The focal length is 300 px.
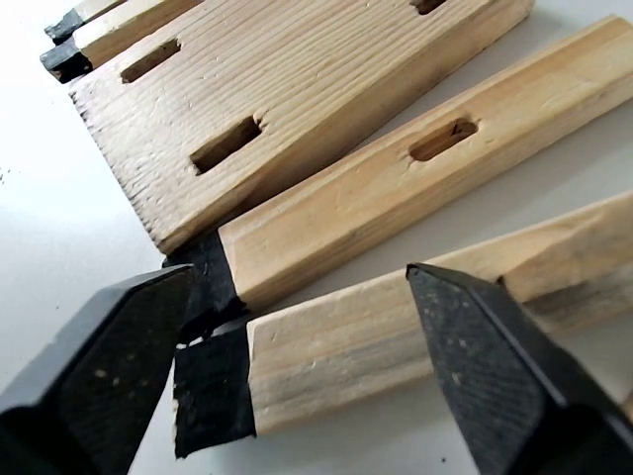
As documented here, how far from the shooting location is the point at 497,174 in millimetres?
134

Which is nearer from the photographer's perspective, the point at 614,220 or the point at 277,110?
the point at 614,220

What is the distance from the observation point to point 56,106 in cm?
21.3

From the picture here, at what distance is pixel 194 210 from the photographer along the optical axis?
0.126 m

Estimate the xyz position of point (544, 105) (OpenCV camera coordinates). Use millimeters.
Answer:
(98, -61, 123)

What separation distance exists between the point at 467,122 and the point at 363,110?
0.151 ft

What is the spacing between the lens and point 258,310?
127 mm

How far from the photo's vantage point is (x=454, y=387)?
0.072 meters

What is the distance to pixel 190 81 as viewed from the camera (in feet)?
0.520

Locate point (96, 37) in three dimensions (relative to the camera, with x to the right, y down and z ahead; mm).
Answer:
(-140, -145, 198)

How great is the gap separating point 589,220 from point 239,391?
13.3 cm

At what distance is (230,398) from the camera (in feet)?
0.344

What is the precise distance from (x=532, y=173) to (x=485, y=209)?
2.7 cm

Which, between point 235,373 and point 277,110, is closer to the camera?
point 235,373

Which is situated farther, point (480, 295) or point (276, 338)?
point (276, 338)

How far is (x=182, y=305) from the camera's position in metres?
0.089

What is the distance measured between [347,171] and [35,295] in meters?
0.167
